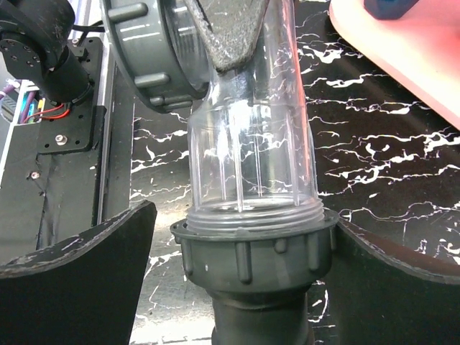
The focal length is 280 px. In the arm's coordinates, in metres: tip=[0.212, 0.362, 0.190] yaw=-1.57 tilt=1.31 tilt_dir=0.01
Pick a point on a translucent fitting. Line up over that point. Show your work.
Translucent fitting: pixel (253, 174)
Going straight down, the gripper lands at: (229, 212)
Error right in the picture ≈ 0.011 m
Error up in the picture ≈ -0.003 m
Picture right, in the arm's axes = (cos(yaw), sin(yaw)) = (cos(-1.57), sin(-1.57)) = (0.001, -1.000)
Picture up, in the arm's axes = (-sin(yaw), cos(yaw)) = (1.000, 0.001)
Move = error right × picture right + error up × picture up = 0.011 × (0.001, -1.000) + (-0.003) × (1.000, 0.001) = (-0.003, -0.011) m
Goal = tip + move = (0.212, 0.362) + (-0.003, -0.011) = (0.209, 0.351) m
Distance to move = √((-0.003)² + (-0.011)²) = 0.011 m
Lined up before the move (within 0.02 m)? 0.011 < 0.02, so yes
